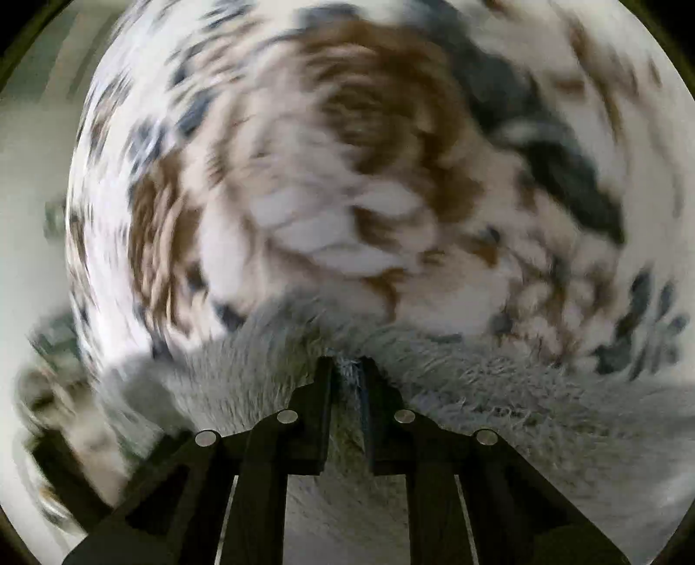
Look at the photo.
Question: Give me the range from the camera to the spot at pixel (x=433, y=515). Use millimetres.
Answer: 37 millimeters

